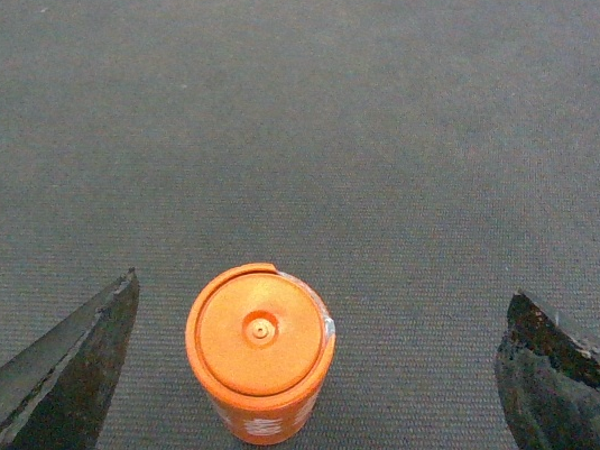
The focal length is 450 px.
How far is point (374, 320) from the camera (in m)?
0.222
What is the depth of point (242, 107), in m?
0.327
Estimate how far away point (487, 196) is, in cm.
27.1
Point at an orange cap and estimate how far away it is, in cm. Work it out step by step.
Position in the image: (259, 327)
Opposite edges: (204, 386), (326, 312)
Size in pixels = √((326 - 204)² + (386 - 312)²) = 143 px
True size ≈ 4.2 cm
Distance = focal length × true size / size in pixels = 450 × 4.2 / 143 = 13.2 cm
